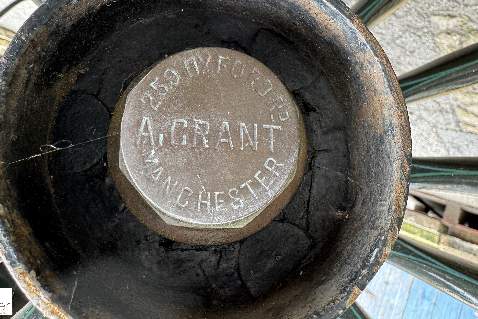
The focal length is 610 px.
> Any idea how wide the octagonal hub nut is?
6.2 centimeters
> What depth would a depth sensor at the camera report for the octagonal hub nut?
20.6 centimeters
